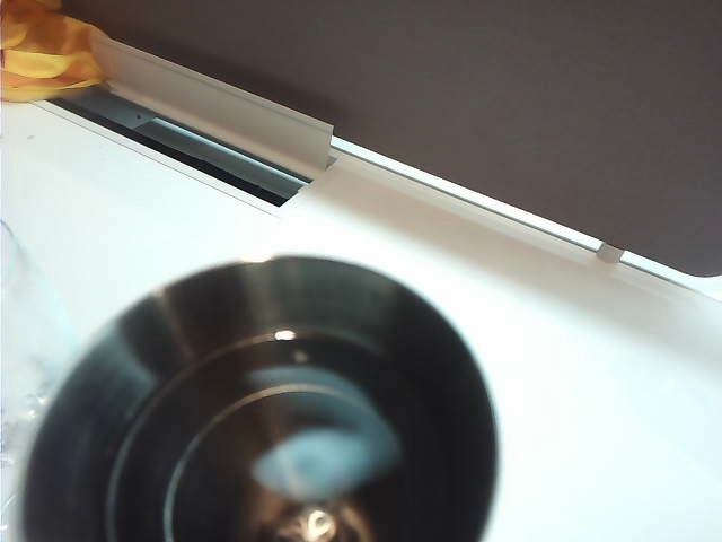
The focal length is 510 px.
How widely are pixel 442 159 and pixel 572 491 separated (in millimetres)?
344

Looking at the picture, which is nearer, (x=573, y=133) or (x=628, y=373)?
(x=628, y=373)

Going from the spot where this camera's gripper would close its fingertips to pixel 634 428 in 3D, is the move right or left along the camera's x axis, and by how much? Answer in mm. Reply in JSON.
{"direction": "right", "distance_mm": 211}

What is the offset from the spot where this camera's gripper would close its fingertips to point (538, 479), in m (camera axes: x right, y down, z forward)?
(0.125, 0.106, 0.255)

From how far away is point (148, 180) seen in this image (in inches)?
21.20

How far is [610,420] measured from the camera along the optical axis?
15.44 inches

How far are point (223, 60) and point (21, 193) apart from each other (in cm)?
26.6

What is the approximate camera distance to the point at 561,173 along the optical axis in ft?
1.635

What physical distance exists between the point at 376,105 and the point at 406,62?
61 millimetres

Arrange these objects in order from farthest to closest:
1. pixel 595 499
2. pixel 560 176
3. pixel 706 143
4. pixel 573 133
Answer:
pixel 560 176
pixel 573 133
pixel 706 143
pixel 595 499

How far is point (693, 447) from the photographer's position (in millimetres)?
383

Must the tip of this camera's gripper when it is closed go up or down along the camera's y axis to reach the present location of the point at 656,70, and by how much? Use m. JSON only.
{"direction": "up", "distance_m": 0.194}

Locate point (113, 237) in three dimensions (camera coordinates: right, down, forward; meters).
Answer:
(-0.232, -0.029, 0.470)

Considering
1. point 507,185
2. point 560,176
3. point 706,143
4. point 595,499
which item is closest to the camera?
point 595,499

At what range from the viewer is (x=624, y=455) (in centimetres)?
37.2

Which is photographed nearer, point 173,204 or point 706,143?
point 706,143

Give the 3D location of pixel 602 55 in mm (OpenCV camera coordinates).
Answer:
(191, -173, 418)

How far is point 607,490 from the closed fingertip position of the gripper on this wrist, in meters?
0.328

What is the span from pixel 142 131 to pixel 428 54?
0.345 m

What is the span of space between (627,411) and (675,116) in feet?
0.788

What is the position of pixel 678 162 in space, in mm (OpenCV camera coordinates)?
(266, -92, 441)

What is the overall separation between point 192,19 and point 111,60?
140 millimetres

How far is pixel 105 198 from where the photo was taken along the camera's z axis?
50.9cm

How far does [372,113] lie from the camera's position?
558 mm

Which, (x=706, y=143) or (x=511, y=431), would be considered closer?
(x=511, y=431)

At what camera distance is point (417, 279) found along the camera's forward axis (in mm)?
481

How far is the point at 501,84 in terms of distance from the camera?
47.1cm
